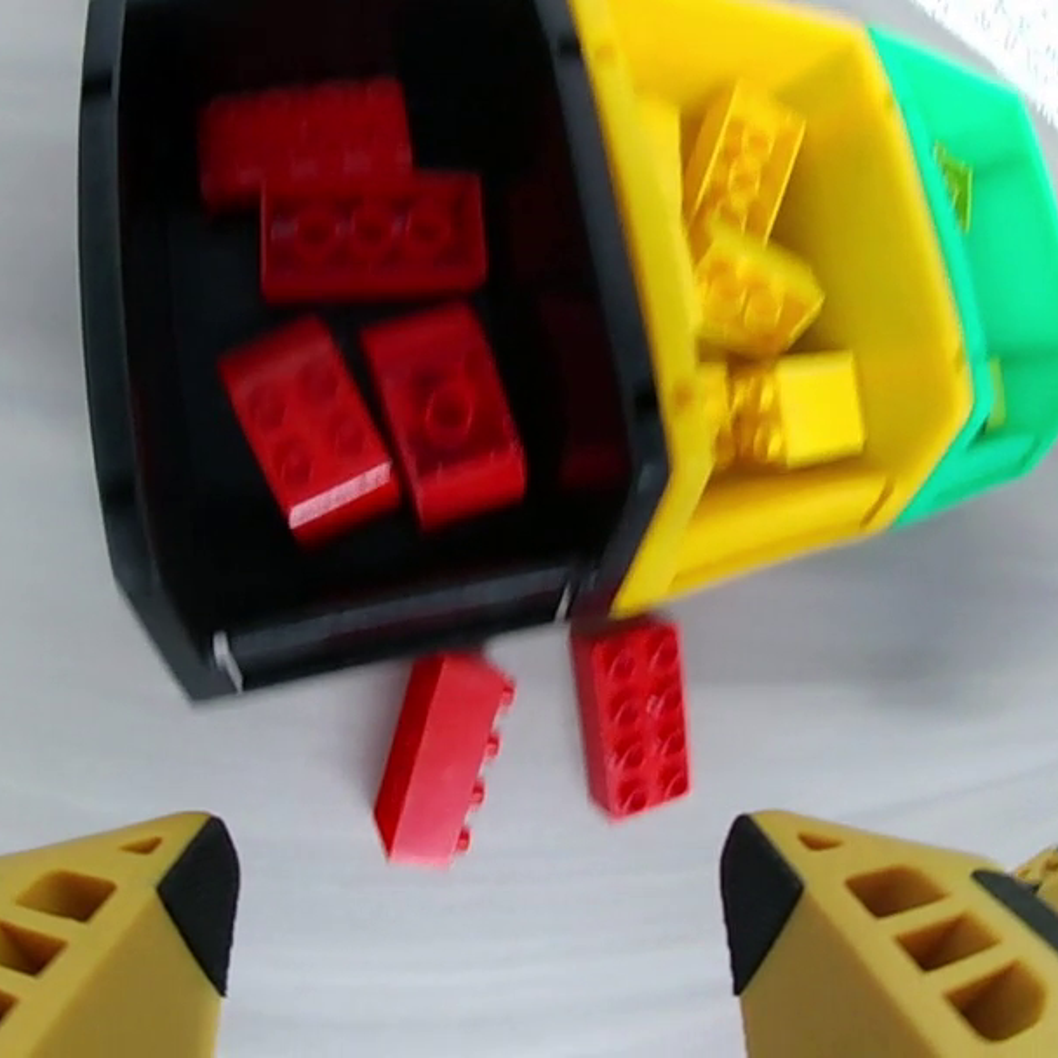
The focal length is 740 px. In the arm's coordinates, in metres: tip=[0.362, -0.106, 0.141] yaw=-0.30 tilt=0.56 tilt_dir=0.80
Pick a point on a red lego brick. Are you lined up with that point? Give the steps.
Red lego brick: pixel (455, 700)
Where the gripper would land: (339, 676)
Error right in the image ≈ 0.027 m
Error up in the image ≈ -0.001 m
Image right, in the arm's axes = (cos(yaw), sin(yaw)) = (cos(-0.30), sin(-0.30)) = (0.955, -0.296)
Image up, in the arm's axes = (-sin(yaw), cos(yaw)) = (0.296, 0.955)
Move = error right × image right + error up × image up = 0.027 × (0.955, -0.296) + (-0.001) × (0.296, 0.955) = (0.025, -0.009) m
Goal = tip + move = (0.362, -0.106) + (0.025, -0.009) = (0.387, -0.115) m
Length of the move = √(0.025² + (-0.009)²) = 0.027 m
Lined up (within 0.02 m)? 0.027 ≥ 0.02, so no
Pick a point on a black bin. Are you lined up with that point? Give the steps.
Black bin: pixel (261, 637)
Where the gripper would land: (339, 676)
Error right in the image ≈ -0.025 m
Error up in the image ≈ 0.020 m
Image right, in the arm's axes = (cos(yaw), sin(yaw)) = (cos(-0.30), sin(-0.30)) = (0.955, -0.296)
Image up, in the arm's axes = (-sin(yaw), cos(yaw)) = (0.296, 0.955)
Move = error right × image right + error up × image up = -0.025 × (0.955, -0.296) + 0.020 × (0.296, 0.955) = (-0.018, 0.026) m
Goal = tip + move = (0.362, -0.106) + (-0.018, 0.026) = (0.344, -0.080) m
Length of the move = √((-0.018)² + 0.026²) = 0.032 m
Lined up (within 0.02 m)? 0.032 ≥ 0.02, so no
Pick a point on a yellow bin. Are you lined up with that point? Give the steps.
Yellow bin: pixel (662, 56)
Where the gripper would land: (339, 676)
Error right in the image ≈ 0.087 m
Error up in the image ≈ 0.195 m
Image right, in the arm's axes = (cos(yaw), sin(yaw)) = (cos(-0.30), sin(-0.30)) = (0.955, -0.296)
Image up, in the arm's axes = (-sin(yaw), cos(yaw)) = (0.296, 0.955)
Move = error right × image right + error up × image up = 0.087 × (0.955, -0.296) + 0.195 × (0.296, 0.955) = (0.141, 0.160) m
Goal = tip + move = (0.362, -0.106) + (0.141, 0.160) = (0.503, 0.054) m
Length of the move = √(0.141² + 0.160²) = 0.213 m
Lined up (within 0.02 m)? 0.213 ≥ 0.02, so no
